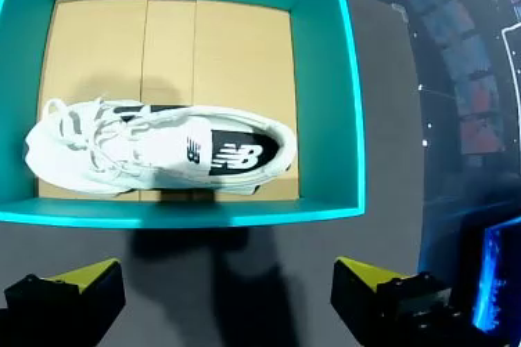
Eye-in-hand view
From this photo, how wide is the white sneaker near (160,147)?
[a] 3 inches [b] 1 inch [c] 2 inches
[a] 3 inches
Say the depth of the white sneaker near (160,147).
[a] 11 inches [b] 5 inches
[a] 11 inches
